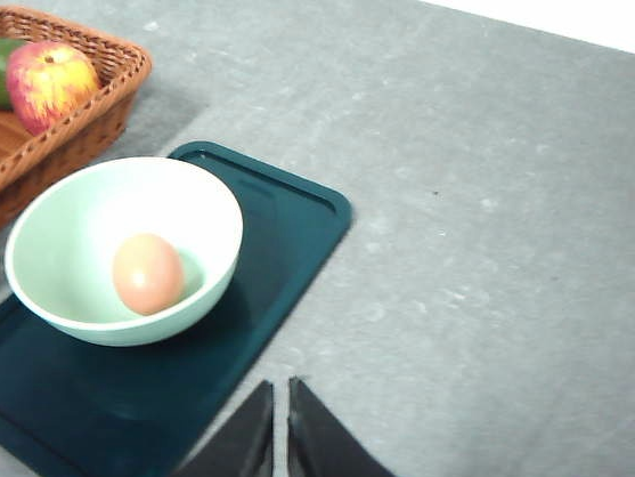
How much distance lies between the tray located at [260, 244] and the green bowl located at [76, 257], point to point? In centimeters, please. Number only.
12.3

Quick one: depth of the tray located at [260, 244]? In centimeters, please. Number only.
37.2

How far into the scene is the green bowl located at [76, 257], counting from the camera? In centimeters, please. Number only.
32.7

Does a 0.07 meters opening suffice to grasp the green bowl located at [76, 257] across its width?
Nope.

